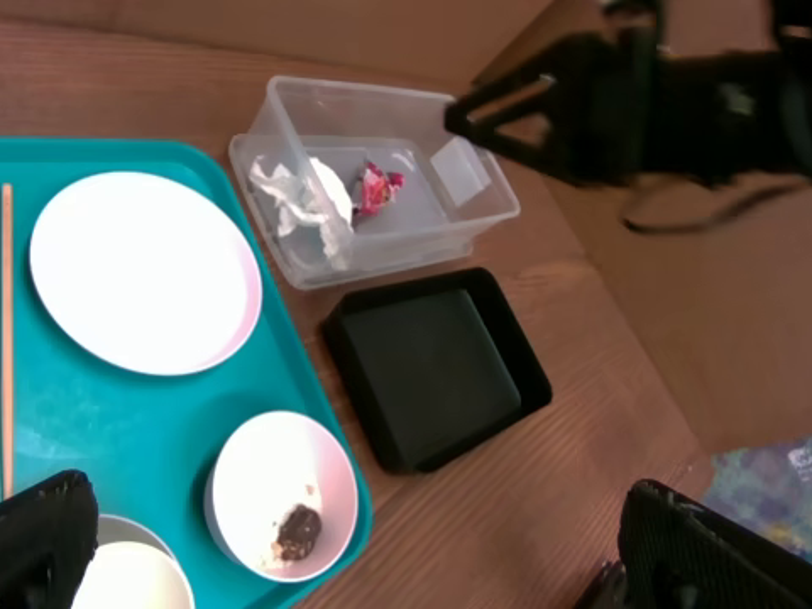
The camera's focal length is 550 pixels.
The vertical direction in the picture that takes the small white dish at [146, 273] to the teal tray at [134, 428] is down.
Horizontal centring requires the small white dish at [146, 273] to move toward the right.
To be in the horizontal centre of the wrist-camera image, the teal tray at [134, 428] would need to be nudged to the right.
